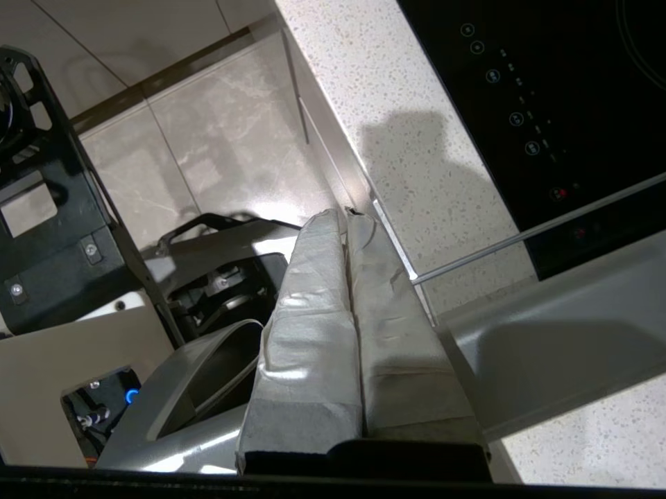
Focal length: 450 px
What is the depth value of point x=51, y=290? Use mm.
439
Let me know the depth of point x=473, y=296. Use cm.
40.9
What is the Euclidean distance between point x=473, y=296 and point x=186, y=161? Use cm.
106.3
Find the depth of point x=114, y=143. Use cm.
126.9
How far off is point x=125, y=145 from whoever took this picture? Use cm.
126.9
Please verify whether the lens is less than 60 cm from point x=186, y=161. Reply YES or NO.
NO
